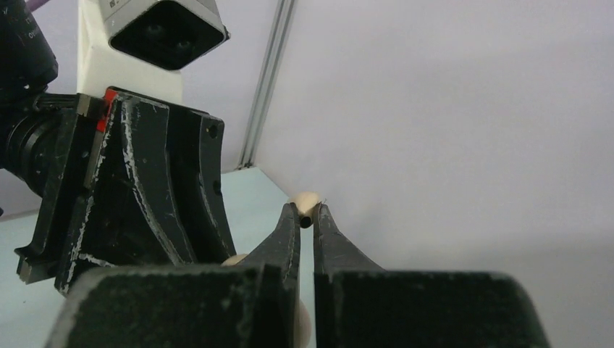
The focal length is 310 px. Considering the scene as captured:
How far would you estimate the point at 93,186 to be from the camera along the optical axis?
5.32 inches

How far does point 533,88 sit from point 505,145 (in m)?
0.088

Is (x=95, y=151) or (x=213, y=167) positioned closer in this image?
(x=95, y=151)

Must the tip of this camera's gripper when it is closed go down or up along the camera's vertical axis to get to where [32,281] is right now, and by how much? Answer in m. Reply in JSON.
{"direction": "down", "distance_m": 0.029}

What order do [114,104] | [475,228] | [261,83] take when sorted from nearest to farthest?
[114,104]
[475,228]
[261,83]

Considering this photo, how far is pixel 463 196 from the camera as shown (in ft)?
1.738

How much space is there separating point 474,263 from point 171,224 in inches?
21.64

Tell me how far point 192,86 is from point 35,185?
553mm

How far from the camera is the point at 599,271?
16.82 inches

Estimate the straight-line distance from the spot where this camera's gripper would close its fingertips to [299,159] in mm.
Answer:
631

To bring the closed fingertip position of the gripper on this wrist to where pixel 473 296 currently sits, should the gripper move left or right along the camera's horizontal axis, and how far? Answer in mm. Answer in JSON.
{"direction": "right", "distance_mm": 18}

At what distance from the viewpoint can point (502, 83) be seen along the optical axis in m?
0.464

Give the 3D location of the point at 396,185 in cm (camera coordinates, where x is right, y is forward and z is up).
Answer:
(17.1, 61.2, -2.1)

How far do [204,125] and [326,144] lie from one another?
55.4 cm

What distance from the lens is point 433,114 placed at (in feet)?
1.776

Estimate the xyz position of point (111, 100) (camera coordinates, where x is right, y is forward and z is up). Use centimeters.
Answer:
(-8.8, 13.7, 3.3)

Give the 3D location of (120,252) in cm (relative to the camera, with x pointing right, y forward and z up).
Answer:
(-9.0, 14.7, -3.7)

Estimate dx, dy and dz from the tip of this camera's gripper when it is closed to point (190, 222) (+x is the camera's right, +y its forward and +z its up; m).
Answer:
(-0.061, 0.012, -0.008)

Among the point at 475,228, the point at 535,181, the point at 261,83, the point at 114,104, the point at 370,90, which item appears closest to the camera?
the point at 114,104

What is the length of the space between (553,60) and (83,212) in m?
0.546

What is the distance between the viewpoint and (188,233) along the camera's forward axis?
0.529ft

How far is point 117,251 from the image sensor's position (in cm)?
14.6

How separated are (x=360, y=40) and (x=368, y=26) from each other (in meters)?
0.028

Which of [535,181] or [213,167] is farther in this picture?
[535,181]

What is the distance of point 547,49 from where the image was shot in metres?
0.423

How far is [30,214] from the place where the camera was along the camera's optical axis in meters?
0.542
